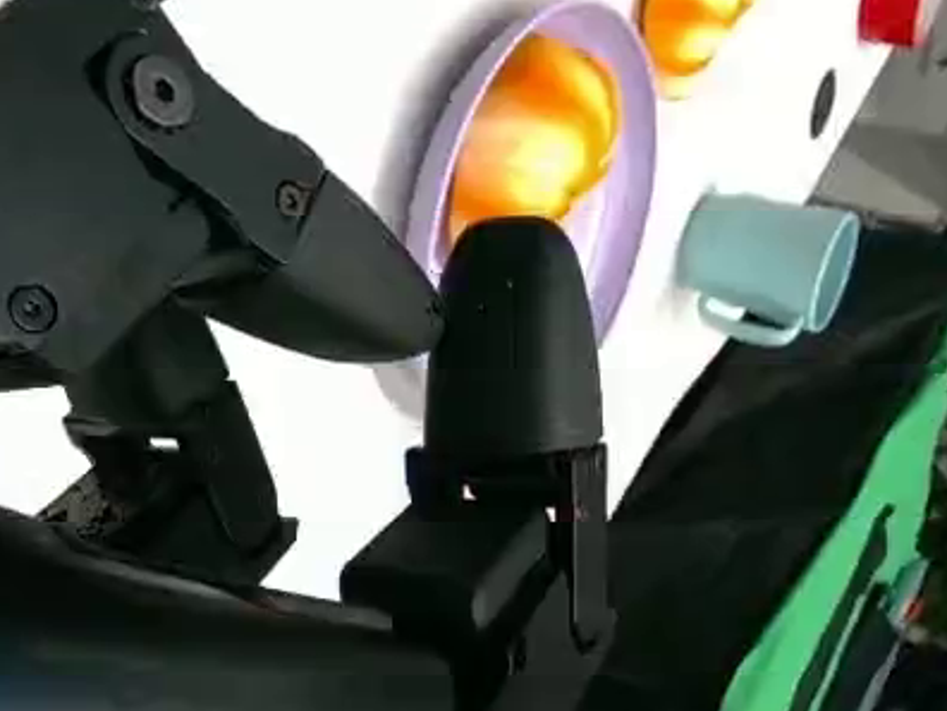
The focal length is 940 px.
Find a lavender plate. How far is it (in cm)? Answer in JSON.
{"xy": [642, 156], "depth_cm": 47.5}
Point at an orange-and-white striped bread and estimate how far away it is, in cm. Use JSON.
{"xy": [541, 123], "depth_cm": 36.1}
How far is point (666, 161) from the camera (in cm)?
55.4
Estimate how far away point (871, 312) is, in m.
1.095
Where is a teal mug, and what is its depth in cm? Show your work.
Position in the image: (771, 266)
Endpoints: (748, 342), (777, 201)
Apparent size = √((777 - 748)² + (342 - 201)²) = 144 px
Physical size ≈ 9.5 cm
Distance = focal length · physical size / apparent size = 940 · 9.5 / 144 = 62.0 cm
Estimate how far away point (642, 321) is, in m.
0.605
